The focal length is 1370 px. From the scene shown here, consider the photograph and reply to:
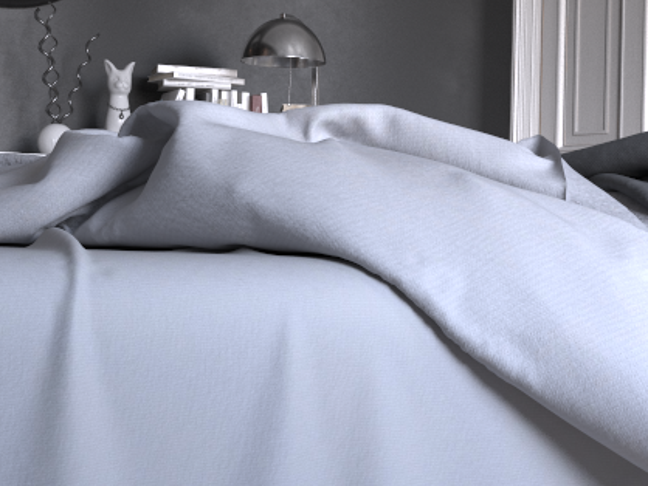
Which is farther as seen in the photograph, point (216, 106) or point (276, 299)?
point (216, 106)

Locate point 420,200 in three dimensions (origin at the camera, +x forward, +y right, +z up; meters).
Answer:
(1.80, 0.13, 0.06)

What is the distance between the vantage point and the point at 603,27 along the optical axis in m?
6.02

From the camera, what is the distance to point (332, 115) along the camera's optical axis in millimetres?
2083

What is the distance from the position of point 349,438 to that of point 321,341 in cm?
12

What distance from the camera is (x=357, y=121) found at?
6.86 ft

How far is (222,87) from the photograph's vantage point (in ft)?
17.3

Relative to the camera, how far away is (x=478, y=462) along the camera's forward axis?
5.66ft

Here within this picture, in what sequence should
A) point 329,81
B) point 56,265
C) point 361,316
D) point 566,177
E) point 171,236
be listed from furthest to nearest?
point 329,81, point 566,177, point 171,236, point 361,316, point 56,265

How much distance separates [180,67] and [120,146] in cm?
335

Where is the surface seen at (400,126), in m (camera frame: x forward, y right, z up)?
(2.08, 0.12, 0.18)

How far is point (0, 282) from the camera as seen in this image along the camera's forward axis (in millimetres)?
1504

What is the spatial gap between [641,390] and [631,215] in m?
0.34

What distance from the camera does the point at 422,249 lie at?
1717 mm

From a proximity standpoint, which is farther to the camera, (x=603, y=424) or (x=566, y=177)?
(x=566, y=177)

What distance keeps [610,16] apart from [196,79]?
1937 millimetres

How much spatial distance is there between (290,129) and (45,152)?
3094 mm

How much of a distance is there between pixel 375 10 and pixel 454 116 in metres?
0.60

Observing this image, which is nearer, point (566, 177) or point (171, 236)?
point (171, 236)

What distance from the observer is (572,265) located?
69.0 inches

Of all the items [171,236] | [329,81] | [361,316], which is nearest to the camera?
[361,316]

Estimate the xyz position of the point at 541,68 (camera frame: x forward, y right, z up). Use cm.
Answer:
(627, 100, 80)

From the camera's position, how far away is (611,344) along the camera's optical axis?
169 cm
